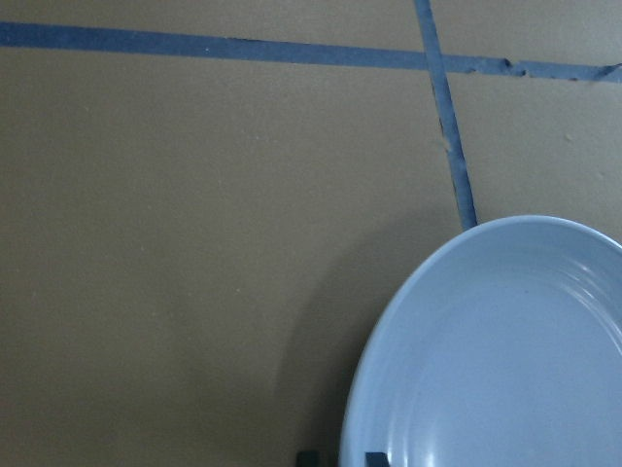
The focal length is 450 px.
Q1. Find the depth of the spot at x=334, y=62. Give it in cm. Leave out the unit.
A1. 20.7

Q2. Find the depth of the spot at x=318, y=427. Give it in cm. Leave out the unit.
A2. 17.1

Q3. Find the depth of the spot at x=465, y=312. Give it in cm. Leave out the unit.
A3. 19.8

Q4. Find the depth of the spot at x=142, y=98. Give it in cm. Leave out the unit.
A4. 17.3

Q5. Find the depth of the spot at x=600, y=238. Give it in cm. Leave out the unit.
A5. 20.7

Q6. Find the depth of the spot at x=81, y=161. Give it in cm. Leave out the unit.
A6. 16.1

